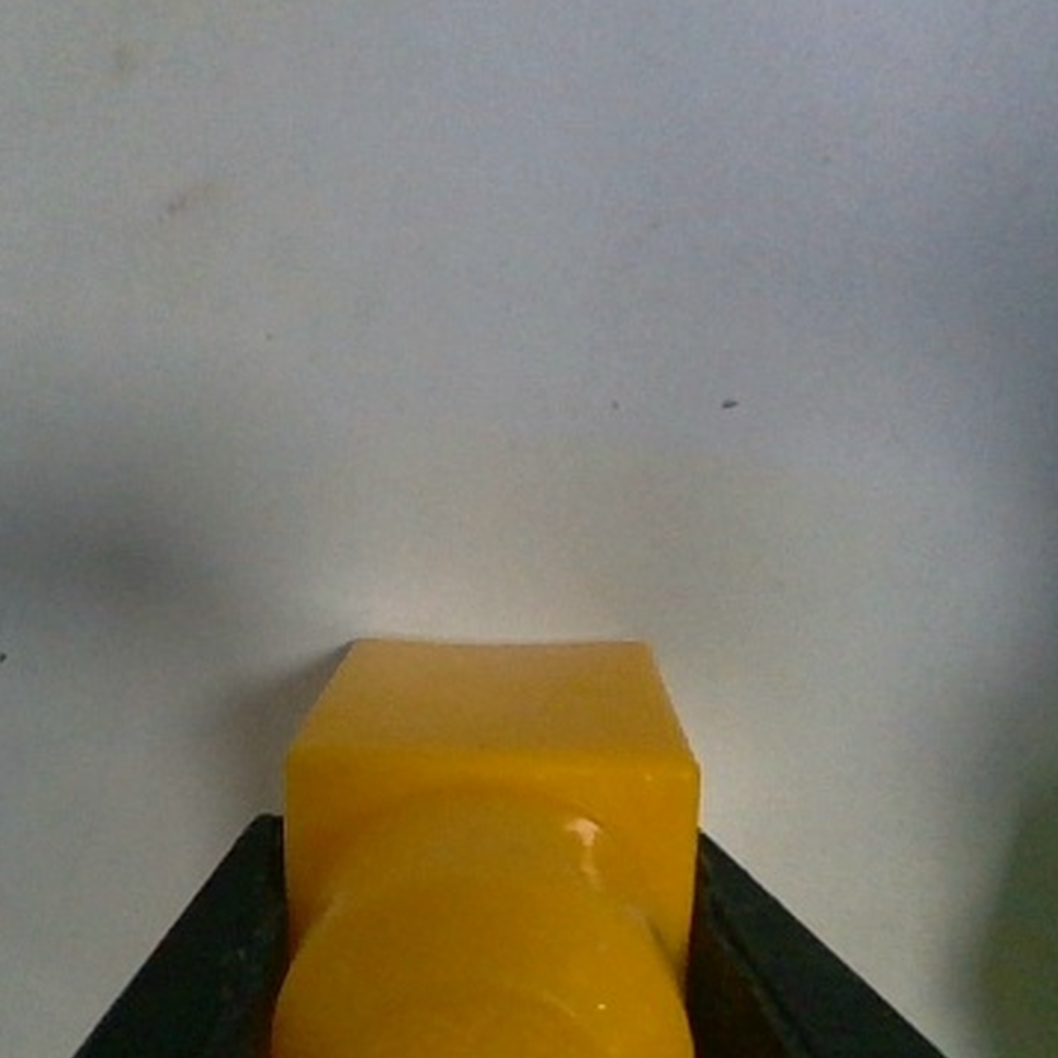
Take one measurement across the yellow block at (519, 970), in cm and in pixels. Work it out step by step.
Real size ≈ 2.5 cm
Opposite edges: (292, 965), (679, 974)
Apparent size = sqrt((679 - 292)^2 + (974 - 965)^2) = 387 px
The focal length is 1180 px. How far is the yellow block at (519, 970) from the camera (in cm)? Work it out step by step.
Depth = focal length * real size / apparent size = 1180 * 2.5 / 387 = 7.6 cm
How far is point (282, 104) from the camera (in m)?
0.116
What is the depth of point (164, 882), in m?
0.137
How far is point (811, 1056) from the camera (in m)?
0.071
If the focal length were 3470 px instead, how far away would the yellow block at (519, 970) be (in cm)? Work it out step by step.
Depth = focal length * real size / apparent size = 3470 * 2.5 / 387 = 22.4 cm
